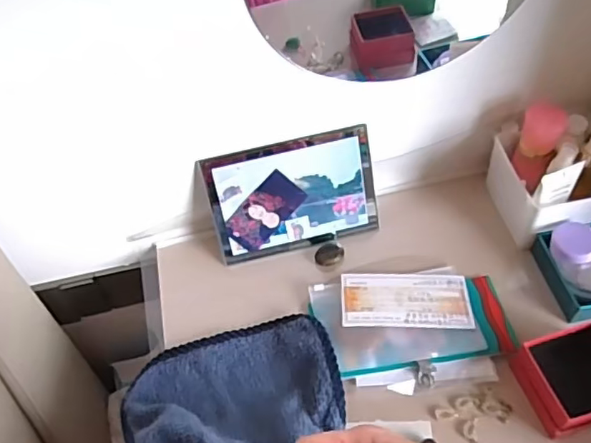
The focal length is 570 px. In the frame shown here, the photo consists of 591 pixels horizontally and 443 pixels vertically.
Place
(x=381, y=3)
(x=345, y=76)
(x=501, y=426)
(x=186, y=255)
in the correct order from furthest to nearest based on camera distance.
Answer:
(x=381, y=3)
(x=345, y=76)
(x=186, y=255)
(x=501, y=426)

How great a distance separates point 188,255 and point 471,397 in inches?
14.36

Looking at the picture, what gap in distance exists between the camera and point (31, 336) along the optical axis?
0.66 meters

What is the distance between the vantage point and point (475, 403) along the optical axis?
0.58m

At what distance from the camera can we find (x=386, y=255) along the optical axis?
805 millimetres

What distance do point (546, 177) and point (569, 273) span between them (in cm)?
11.0

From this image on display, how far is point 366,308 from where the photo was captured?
24.71 inches

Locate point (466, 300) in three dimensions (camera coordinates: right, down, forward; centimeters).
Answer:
(18.9, 8.7, 63.4)

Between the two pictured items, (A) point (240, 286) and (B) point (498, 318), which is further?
(A) point (240, 286)

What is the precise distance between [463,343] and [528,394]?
0.08m

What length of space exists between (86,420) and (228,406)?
1.075 ft

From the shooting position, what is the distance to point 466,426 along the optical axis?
0.57m

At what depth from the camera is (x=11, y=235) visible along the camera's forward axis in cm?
68.9

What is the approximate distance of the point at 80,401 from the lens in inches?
31.77

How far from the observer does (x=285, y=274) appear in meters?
0.69

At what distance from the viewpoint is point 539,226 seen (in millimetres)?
639

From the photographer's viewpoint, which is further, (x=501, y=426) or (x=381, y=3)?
(x=381, y=3)

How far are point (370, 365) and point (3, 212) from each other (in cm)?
46.6

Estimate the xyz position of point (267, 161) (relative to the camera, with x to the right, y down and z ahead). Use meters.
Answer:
(-0.031, -0.068, 0.640)

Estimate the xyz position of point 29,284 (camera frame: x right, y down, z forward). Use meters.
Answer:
(-0.324, 0.077, 0.696)

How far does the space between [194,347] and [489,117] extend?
43.4 cm

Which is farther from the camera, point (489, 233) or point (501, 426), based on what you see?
point (489, 233)

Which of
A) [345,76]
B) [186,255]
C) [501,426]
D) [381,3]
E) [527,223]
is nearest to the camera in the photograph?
[501,426]
